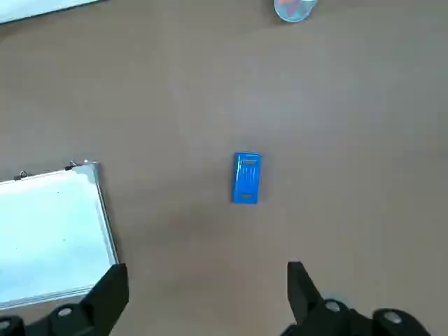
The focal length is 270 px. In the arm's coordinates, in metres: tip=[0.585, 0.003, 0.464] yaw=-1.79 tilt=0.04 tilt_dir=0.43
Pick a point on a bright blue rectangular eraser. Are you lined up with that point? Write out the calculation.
Bright blue rectangular eraser: at (248, 162)
Spot straight below the gripper: (226, 176)
Gap right in the image ≈ 0.045 m
Gap up in the image ≈ 0.033 m
Image right, in the arm's axes = (cos(yaw), sin(yaw)) = (cos(-1.79), sin(-1.79)) = (-0.217, -0.976)
Image up, in the arm's axes = (-sin(yaw), cos(yaw)) = (0.976, -0.217)
Move = gap right × image right + gap up × image up = 0.045 × (-0.217, -0.976) + 0.033 × (0.976, -0.217) = (0.022, -0.051) m
Target = tip + move = (0.585, 0.003) + (0.022, -0.051) = (0.607, -0.048) m
Length of the move = √(0.022² + (-0.051)²) = 0.056 m
Lined up (within 0.02 m)? 0.056 ≥ 0.02, so no
